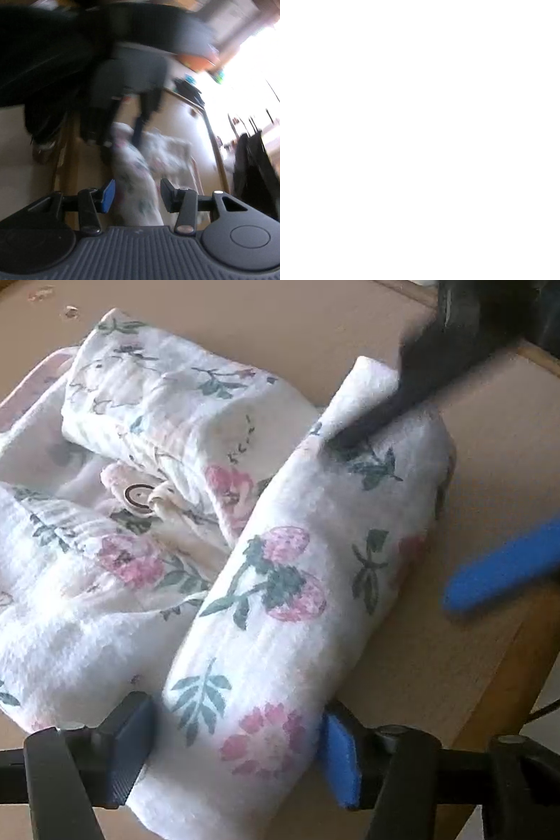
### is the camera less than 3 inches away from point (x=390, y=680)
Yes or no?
no

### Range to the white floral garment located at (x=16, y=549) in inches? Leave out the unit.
6.9

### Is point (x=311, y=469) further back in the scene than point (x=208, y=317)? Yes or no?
no

